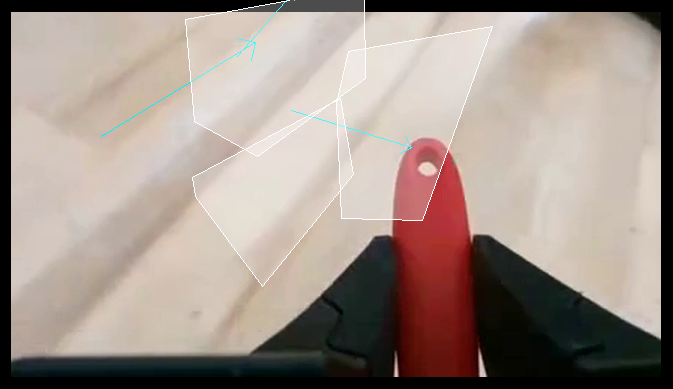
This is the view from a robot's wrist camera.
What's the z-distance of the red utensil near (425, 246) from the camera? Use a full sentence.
In camera coordinates, the red utensil near (425, 246) has a depth of 3.9 in.

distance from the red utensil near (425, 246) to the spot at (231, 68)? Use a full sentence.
distance from the red utensil near (425, 246) to the spot at (231, 68) is roughly 8.3 in

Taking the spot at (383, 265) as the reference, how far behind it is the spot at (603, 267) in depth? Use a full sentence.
The depth gap between the spot at (383, 265) and the farther spot at (603, 267) is 7.7 in.

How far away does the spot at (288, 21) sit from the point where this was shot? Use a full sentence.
As far as I can tell, the spot at (288, 21) is 12.3 in from the camera.

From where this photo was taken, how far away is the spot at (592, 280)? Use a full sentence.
The depth of the spot at (592, 280) is 10.8 in.

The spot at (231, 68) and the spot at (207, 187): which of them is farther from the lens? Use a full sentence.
Between the spot at (231, 68) and the spot at (207, 187), the one lying at greater depth is the spot at (231, 68).

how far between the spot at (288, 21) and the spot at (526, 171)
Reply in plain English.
Straight-line distance, the spot at (288, 21) to the spot at (526, 171): 7.2 in.

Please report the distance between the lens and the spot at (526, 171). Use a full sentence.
Along the camera's viewing axis, the spot at (526, 171) is 12.0 in out.

